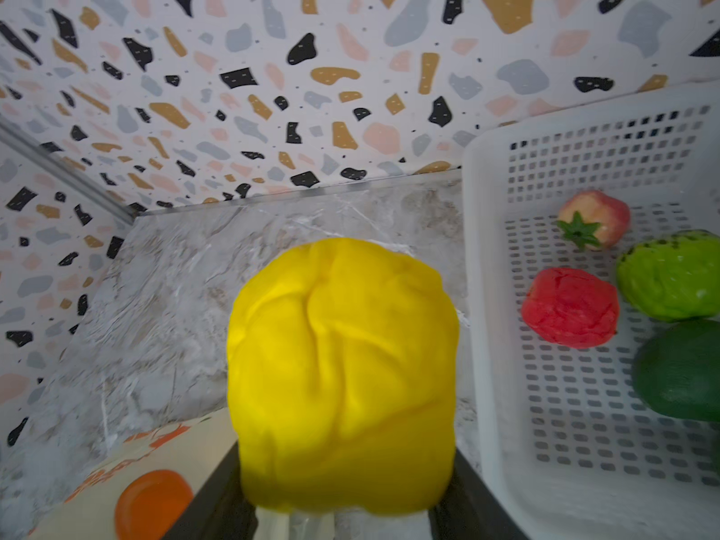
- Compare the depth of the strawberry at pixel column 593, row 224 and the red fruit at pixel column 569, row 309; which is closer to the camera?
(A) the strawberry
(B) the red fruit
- B
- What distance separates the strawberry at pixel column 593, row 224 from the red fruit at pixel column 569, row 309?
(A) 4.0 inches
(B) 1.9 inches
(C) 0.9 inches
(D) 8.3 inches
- A
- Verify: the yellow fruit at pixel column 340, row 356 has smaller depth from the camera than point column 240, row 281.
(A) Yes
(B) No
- A
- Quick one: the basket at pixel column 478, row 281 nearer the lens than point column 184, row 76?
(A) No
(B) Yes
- B
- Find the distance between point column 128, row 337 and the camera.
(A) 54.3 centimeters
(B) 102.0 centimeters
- A
